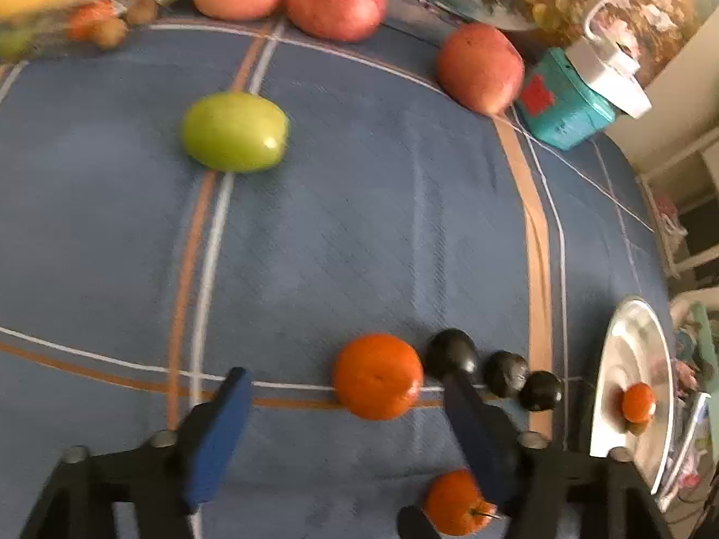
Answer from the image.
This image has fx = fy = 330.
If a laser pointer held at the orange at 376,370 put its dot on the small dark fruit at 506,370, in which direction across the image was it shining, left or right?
right
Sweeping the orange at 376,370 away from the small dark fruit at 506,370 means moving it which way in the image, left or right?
left
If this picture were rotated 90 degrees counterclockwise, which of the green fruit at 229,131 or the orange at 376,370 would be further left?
the green fruit
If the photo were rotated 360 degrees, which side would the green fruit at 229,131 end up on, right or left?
left
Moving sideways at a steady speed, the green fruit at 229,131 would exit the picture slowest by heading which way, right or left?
right
